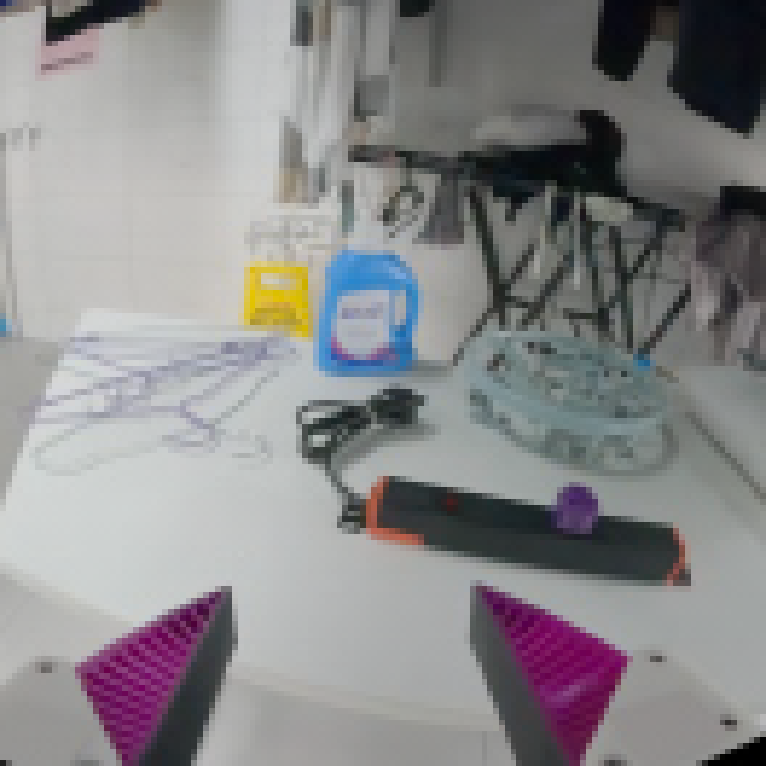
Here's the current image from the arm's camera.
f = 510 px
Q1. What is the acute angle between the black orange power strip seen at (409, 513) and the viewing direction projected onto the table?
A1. ~83 degrees

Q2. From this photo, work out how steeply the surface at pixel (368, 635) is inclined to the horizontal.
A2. ~0 degrees

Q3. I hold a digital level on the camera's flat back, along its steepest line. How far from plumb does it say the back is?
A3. ~26 degrees

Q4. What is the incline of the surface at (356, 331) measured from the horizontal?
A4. ~90 degrees

